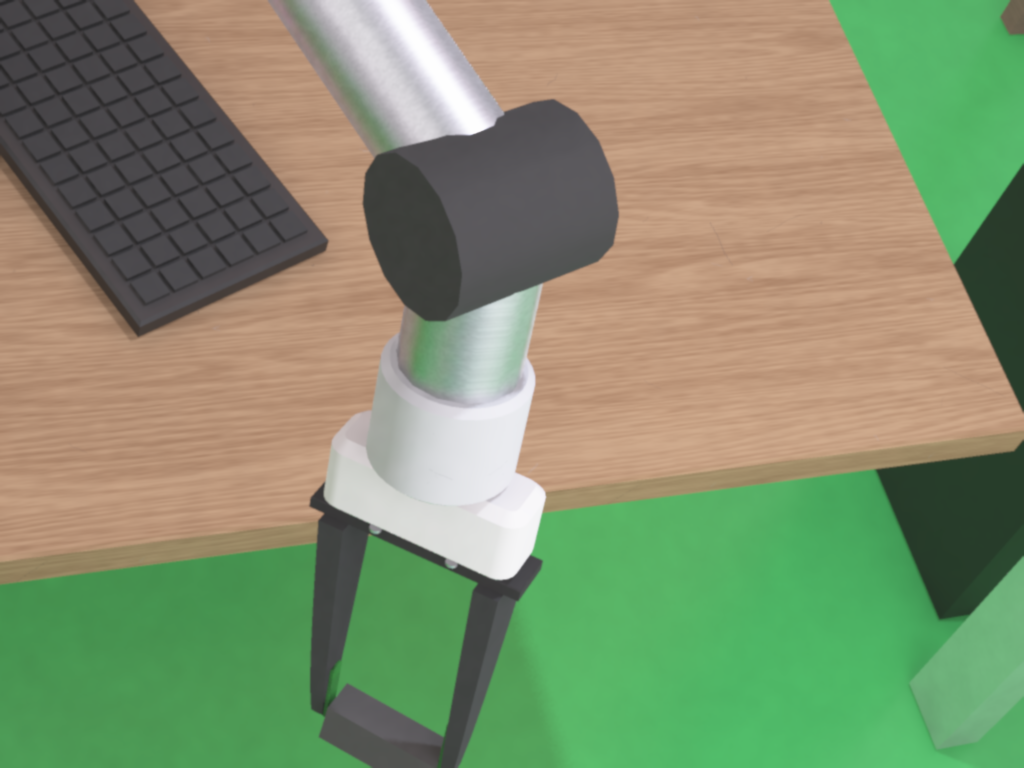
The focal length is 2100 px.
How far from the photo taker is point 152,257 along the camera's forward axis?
1.184 meters

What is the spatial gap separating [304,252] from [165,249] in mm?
82

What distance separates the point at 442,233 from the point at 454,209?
1.0cm

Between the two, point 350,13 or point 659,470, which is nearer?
point 350,13

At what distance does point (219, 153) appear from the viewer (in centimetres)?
123.7

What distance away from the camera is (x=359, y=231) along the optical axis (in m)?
1.252

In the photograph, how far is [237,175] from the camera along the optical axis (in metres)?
1.231

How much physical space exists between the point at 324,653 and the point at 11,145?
0.456m

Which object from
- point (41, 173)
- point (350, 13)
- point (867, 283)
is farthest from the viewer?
point (867, 283)

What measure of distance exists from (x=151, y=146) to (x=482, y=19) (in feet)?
0.855

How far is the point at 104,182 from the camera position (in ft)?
3.952

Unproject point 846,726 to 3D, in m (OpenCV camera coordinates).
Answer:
(0.337, 0.345, 2.117)

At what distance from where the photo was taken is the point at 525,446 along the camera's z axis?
119.5cm

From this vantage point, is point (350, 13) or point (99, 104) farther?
point (99, 104)

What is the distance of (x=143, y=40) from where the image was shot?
127.2cm

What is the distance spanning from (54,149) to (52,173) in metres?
0.018

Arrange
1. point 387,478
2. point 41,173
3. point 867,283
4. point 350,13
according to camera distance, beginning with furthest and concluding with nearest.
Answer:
point 867,283, point 41,173, point 387,478, point 350,13

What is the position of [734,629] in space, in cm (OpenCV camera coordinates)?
(22.8, 25.1, 214.8)

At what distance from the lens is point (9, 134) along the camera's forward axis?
1.211 metres

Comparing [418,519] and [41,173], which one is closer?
[418,519]

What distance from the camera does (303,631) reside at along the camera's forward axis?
2026 millimetres

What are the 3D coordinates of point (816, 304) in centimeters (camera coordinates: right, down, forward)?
(19.0, -5.0, 131.0)

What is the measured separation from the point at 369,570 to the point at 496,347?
1.349m
